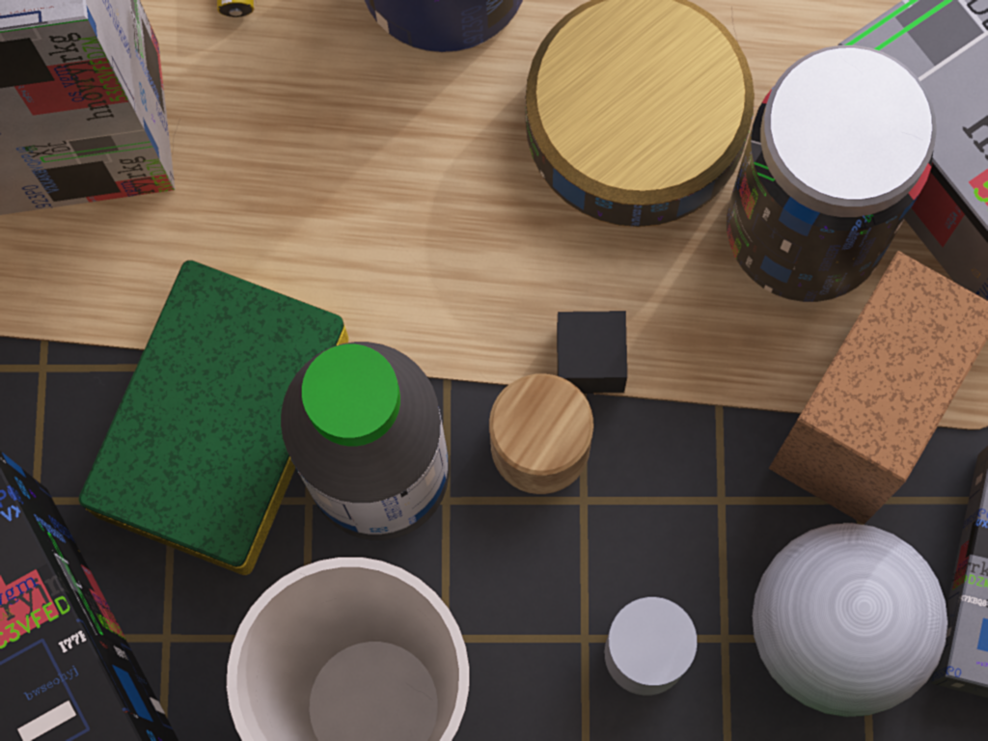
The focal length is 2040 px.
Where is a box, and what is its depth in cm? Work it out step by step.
Position in the image: (885, 390)
Edges: (833, 358), (939, 421)
Span in the image = √((939 - 833)² + (421 - 358)²) = 123 px
Actual span ≈ 4.0 cm
Distance = focal length × actual span / span in the image = 2040 × 4.0 / 123 = 66.3 cm
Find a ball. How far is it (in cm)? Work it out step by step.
Position in the image: (849, 619)
Edges: (769, 566), (931, 674)
Span in the image = √((931 - 769)² + (674 - 566)²) = 195 px
Actual span ≈ 6.5 cm
Distance = focal length × actual span / span in the image = 2040 × 6.5 / 195 = 68.0 cm
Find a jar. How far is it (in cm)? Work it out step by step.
Position in the image: (830, 172)
Edges: (752, 129), (905, 216)
Span in the image = √((905 - 752)² + (216 - 129)²) = 176 px
Actual span ≈ 5.9 cm
Distance = focal length × actual span / span in the image = 2040 × 5.9 / 176 = 68.4 cm
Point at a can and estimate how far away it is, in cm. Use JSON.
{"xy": [638, 109], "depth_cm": 75.4}
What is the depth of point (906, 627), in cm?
68.1
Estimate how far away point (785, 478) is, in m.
0.754
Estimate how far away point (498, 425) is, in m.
0.724
